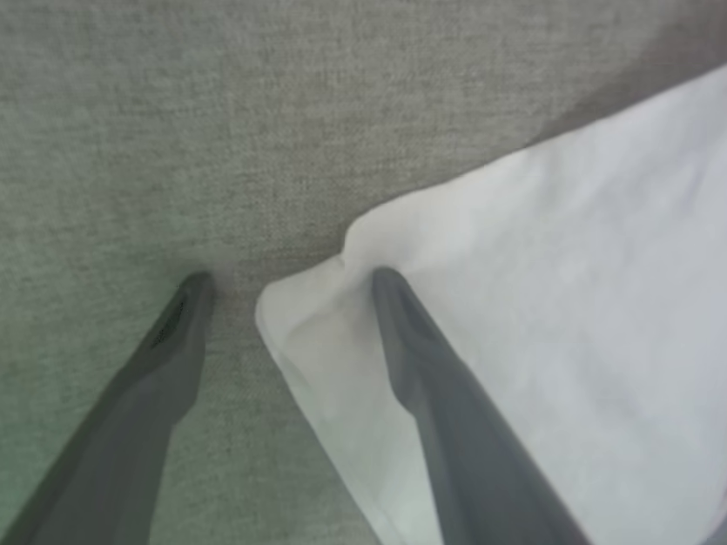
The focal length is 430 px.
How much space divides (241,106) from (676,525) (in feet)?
0.644

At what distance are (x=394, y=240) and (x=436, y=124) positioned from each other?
0.030 m

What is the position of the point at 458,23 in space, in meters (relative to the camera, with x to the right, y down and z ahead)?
(0.022, -0.057, 0.098)

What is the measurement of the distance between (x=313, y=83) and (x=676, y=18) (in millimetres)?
98

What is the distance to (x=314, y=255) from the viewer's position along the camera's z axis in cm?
9.9

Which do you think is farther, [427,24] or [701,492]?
[701,492]

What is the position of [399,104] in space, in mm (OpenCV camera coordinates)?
(8, -39, 99)

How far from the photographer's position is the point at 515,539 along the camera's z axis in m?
0.058

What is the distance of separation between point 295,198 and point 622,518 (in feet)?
0.493

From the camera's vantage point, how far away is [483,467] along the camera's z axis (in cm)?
6.6

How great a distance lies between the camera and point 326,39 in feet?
0.290

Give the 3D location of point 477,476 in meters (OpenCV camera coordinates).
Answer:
(0.016, 0.030, 0.066)

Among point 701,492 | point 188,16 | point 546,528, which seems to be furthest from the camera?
point 701,492

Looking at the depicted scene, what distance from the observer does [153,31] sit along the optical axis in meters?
0.076

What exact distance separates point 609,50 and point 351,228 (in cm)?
7.9

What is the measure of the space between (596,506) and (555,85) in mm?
129

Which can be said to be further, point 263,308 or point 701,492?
point 701,492

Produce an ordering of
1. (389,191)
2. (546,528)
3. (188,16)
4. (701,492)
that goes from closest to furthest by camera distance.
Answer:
(546,528) < (188,16) < (389,191) < (701,492)

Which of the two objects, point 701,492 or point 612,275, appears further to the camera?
point 701,492

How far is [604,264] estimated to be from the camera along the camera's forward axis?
0.119 m

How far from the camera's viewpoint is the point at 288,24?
0.279 ft

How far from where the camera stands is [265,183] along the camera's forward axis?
0.093 metres

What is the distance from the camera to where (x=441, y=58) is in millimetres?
99
